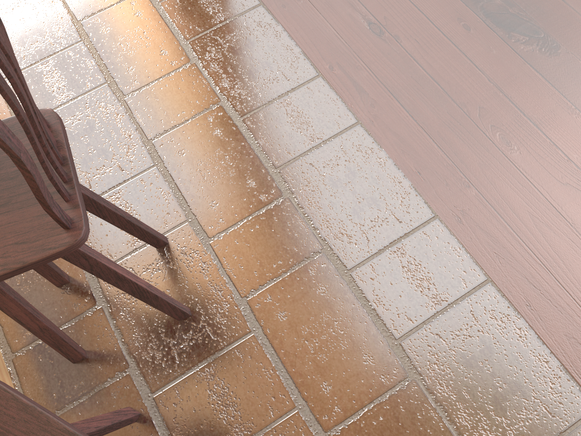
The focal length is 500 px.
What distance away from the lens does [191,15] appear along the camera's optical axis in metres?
2.42

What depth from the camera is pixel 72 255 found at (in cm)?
123

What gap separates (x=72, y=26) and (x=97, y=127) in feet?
2.05

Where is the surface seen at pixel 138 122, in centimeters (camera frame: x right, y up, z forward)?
(-66, 42, 220)

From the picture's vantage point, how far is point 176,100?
7.32 feet

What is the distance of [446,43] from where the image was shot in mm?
2259

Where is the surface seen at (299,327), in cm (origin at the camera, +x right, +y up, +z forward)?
(3, -39, 180)

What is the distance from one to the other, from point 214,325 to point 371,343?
0.57 m

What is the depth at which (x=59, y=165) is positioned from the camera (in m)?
1.08

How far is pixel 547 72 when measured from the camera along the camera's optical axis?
216 cm

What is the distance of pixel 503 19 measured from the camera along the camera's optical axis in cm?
229

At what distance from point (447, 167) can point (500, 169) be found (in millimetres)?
205

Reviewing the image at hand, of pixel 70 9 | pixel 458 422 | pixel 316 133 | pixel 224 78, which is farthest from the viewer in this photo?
pixel 70 9

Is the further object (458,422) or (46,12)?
(46,12)

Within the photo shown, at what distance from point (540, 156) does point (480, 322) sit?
73cm

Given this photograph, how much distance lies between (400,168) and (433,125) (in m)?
0.25

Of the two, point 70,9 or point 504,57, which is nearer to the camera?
point 504,57

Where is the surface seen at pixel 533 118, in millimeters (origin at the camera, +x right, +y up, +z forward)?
(1001, 409, 2077)

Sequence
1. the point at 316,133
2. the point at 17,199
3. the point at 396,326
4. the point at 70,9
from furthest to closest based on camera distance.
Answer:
the point at 70,9, the point at 316,133, the point at 396,326, the point at 17,199

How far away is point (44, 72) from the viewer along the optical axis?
7.69 ft

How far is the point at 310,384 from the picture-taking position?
1.72m

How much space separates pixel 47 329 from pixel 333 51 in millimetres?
1623

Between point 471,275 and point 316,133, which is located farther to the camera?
point 316,133
